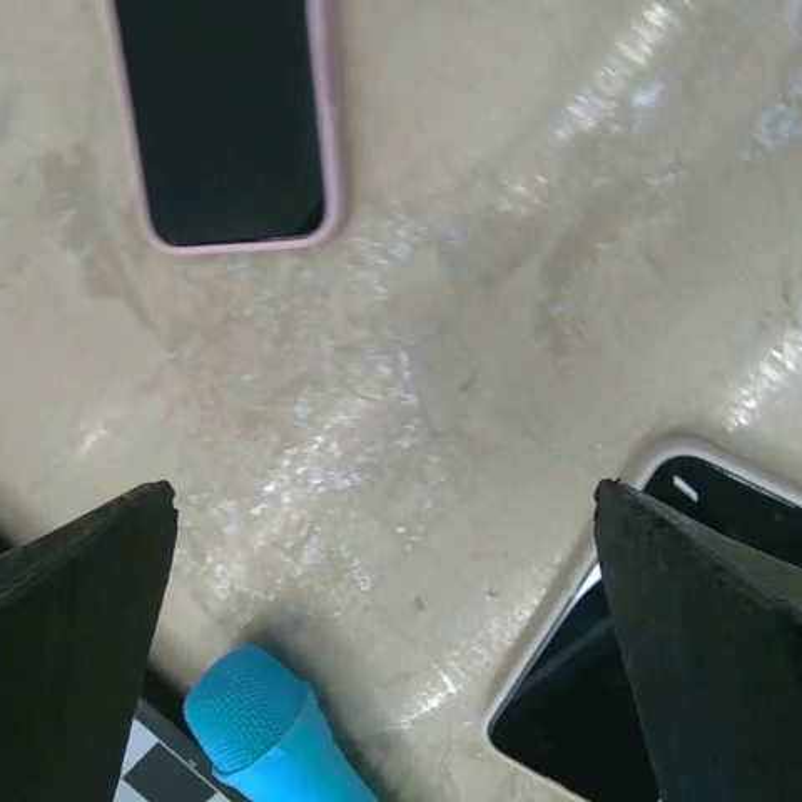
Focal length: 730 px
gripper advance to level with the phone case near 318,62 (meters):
0.15
